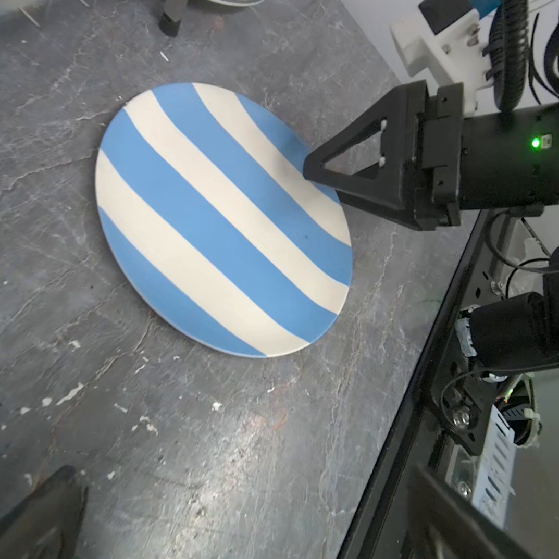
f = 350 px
- The gripper should point straight at the blue-cream striped plate @ column 230, row 236. How far must it move in each in-plane direction? A rough figure will do.
- 8 millimetres left, 3 millimetres up
- How far forward along the gripper's axis does the blue-cream striped plate @ column 230, row 236 sit relative to the gripper's fingertips? A rough figure will do.
- 174 millimetres
